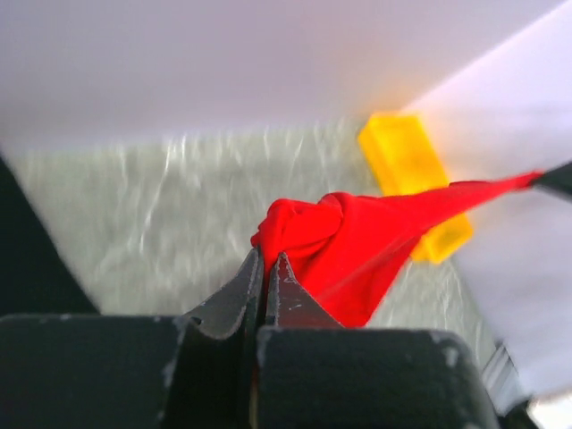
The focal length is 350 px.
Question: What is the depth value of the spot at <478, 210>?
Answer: 928mm.

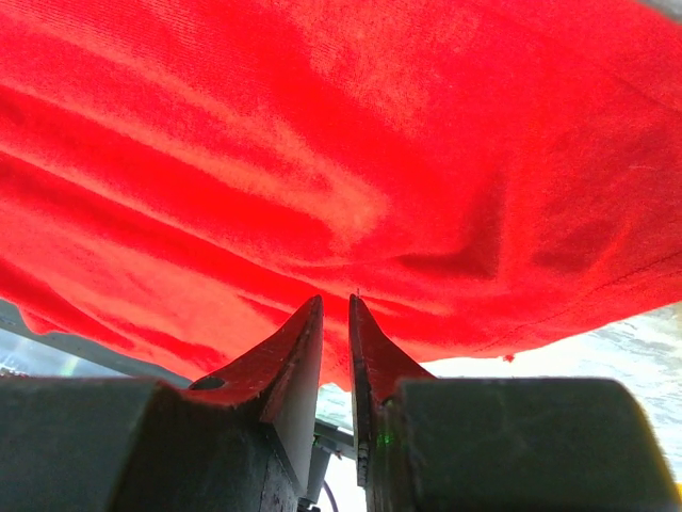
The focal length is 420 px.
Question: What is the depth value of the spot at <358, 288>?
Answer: 176mm.

